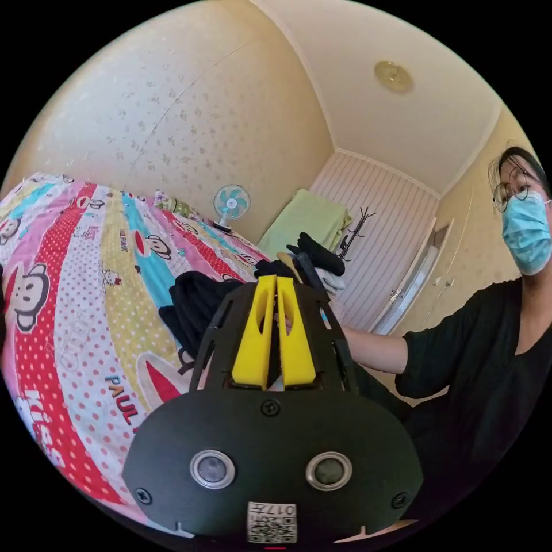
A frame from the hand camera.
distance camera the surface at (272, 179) I'd say 1747 mm.
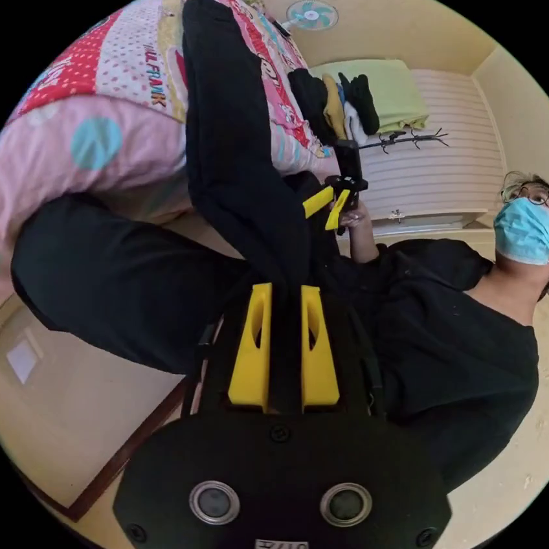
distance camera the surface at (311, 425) I'd say 43 mm.
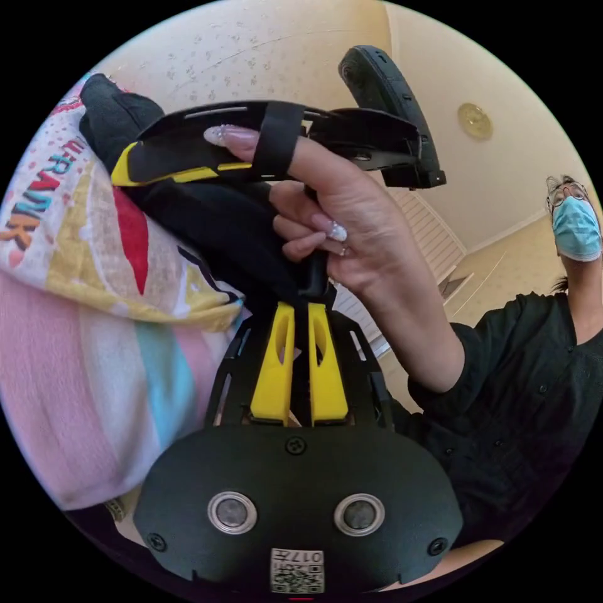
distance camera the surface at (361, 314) I'd say 2165 mm.
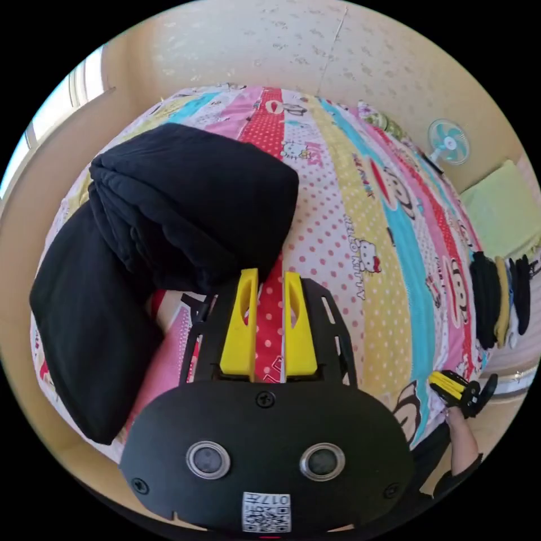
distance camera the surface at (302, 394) I'd say 48 mm.
